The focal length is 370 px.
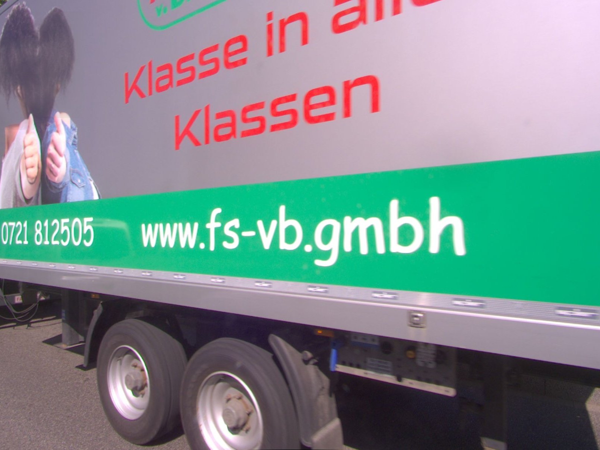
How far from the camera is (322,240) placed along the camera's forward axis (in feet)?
5.55

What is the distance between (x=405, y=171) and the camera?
1.37 m

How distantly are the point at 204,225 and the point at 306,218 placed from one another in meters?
0.68

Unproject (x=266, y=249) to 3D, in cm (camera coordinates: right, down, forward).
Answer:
(-17, 12, 188)

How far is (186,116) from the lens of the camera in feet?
7.08

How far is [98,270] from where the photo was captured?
260cm

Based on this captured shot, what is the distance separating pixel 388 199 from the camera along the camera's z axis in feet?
4.64

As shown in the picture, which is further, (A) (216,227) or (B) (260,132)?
(A) (216,227)

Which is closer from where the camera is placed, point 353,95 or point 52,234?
point 353,95

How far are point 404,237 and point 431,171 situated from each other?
1.05 ft

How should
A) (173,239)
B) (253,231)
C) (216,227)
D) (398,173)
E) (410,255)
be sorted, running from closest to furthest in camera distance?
(398,173)
(410,255)
(253,231)
(216,227)
(173,239)

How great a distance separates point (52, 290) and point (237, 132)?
5408mm

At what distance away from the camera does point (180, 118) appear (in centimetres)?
224

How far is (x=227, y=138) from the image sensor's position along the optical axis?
2001mm

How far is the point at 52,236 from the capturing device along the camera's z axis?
586 cm

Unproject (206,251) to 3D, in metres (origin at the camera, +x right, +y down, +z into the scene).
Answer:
(-0.54, 0.14, 2.10)

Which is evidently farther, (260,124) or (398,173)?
(260,124)

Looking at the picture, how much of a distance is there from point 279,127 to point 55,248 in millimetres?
5545

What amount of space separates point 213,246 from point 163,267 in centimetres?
46

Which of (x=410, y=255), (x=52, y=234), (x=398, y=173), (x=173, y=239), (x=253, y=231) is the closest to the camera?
(x=398, y=173)

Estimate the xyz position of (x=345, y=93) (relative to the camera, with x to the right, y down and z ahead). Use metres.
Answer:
(0.19, -0.51, 1.51)

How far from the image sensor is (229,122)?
200 cm

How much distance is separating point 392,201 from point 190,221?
1.27 metres
